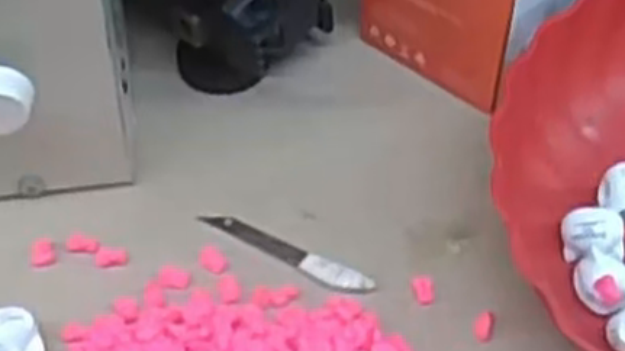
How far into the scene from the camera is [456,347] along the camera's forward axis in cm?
44.0

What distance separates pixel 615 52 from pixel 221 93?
0.190 metres

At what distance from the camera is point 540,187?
46.4 centimetres

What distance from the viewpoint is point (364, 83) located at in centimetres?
54.7

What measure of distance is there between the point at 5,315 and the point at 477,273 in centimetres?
19.0

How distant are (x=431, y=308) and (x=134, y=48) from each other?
0.668 feet

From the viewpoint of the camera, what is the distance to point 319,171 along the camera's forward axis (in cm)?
50.2

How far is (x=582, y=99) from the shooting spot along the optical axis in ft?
1.656

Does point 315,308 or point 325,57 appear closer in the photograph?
point 315,308

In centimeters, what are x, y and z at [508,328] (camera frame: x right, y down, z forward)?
(8.1, 6.3, 44.6)

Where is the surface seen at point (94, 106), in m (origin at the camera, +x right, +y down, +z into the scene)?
(-0.089, -0.028, 0.456)

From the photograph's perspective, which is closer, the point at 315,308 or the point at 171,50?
the point at 315,308

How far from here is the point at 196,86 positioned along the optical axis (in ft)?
1.745

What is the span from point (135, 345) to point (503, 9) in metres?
0.212

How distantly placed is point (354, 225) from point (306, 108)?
7.7 centimetres

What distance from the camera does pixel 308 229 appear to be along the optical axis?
47.9 cm

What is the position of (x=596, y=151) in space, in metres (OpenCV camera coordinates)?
(0.132, -0.011, 0.496)

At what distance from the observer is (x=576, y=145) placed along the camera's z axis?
1.628 feet

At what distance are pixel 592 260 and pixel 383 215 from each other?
0.316 ft

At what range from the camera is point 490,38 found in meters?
0.493
